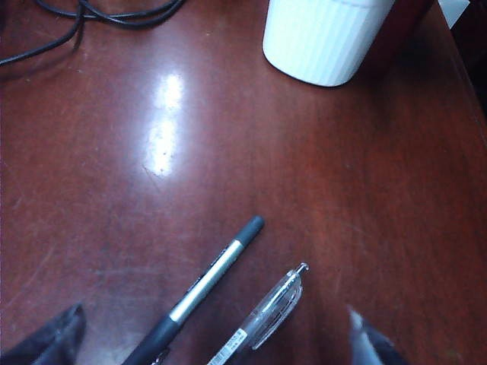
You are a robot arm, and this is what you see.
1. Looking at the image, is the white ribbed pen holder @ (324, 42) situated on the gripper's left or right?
Right, I think.
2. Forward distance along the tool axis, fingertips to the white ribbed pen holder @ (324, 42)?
21.2 centimetres.
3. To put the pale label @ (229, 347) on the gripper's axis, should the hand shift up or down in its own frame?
In gripper coordinates, the vertical direction toward the pale label @ (229, 347) is down.
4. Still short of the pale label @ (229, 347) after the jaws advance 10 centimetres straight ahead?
No.
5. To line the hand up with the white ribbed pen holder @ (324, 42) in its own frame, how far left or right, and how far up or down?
It's 6.2 centimetres to the right and 4.6 centimetres up in the gripper's frame.
